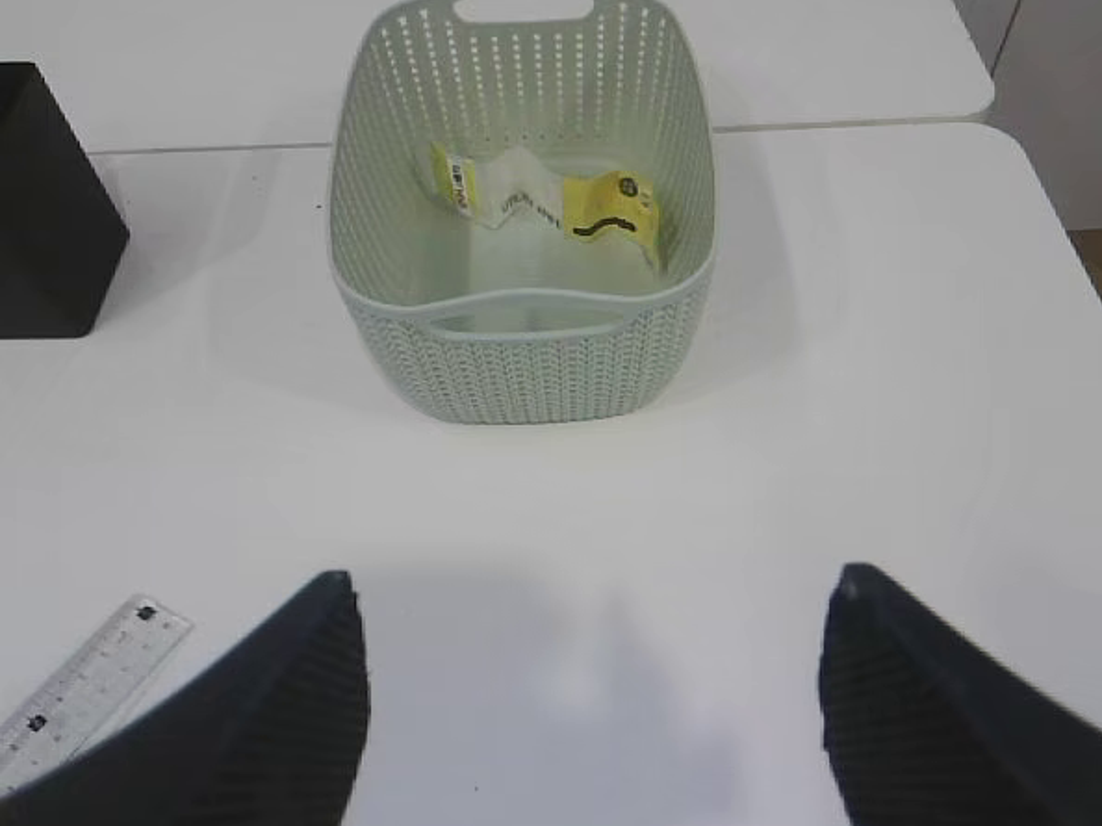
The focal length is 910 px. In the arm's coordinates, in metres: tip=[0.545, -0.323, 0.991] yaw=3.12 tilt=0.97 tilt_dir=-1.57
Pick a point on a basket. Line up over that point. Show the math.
Basket: at (522, 364)
Spot straight below the gripper: (602, 814)
Error right in the picture ≈ -0.028 m
Error up in the picture ≈ 0.156 m
Picture right, in the arm's axes = (cos(yaw), sin(yaw)) = (cos(3.12), sin(3.12)) = (-1.000, 0.022)
Picture up, in the arm's axes = (-sin(yaw), cos(yaw)) = (-0.022, -1.000)
Move = error right × picture right + error up × picture up = -0.028 × (-1.000, 0.022) + 0.156 × (-0.022, -1.000) = (0.025, -0.157) m
Target = tip + move = (0.545, -0.323) + (0.025, -0.157) = (0.570, -0.480) m
Length of the move = √(0.025² + (-0.157)²) = 0.159 m
Lined up to begin with (within 0.02 m)? 0.159 ≥ 0.02, so no
